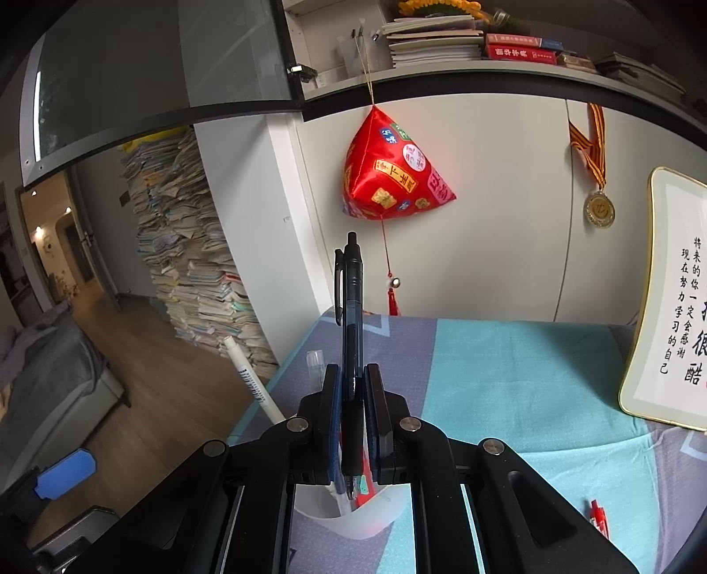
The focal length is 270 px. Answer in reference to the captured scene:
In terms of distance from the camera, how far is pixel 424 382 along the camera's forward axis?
0.877 ft

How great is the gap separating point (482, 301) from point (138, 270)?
2747 mm

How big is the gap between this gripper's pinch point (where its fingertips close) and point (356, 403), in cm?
1.7

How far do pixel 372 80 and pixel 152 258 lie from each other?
1.266m

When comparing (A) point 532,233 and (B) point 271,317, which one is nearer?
(A) point 532,233

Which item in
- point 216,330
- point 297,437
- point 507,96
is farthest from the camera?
point 216,330

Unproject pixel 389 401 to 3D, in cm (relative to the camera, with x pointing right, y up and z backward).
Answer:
(1.4, -3.7, -9.5)

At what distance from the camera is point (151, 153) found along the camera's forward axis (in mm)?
774

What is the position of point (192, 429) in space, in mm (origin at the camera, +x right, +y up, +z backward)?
(-629, -504, -857)

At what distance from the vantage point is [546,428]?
0.587 ft

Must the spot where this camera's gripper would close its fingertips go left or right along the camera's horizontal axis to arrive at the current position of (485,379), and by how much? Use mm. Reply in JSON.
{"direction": "right", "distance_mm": 138}

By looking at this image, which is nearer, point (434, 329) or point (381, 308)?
point (434, 329)

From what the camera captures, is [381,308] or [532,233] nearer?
[532,233]

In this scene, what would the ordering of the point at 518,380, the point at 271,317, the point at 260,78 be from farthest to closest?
1. the point at 271,317
2. the point at 260,78
3. the point at 518,380

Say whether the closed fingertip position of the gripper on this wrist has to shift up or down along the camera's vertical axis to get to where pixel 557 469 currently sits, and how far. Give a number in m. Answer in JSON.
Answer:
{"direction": "down", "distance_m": 0.102}

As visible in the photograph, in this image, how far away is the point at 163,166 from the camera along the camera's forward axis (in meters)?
0.858

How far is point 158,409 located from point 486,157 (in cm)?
147.1

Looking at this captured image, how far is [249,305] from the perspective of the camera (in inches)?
36.12

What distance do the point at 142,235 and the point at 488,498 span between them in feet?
4.956

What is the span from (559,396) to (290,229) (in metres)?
0.542

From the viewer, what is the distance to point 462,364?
0.903 ft

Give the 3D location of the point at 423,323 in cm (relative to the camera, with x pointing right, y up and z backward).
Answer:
(9.5, -2.8, -34.9)

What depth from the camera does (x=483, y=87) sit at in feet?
1.033

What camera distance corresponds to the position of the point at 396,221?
0.515 meters

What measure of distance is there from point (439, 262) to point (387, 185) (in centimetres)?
23.4

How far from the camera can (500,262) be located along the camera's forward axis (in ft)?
1.545

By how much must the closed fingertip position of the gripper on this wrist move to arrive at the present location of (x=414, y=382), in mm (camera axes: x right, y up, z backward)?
(64, -47, -140)
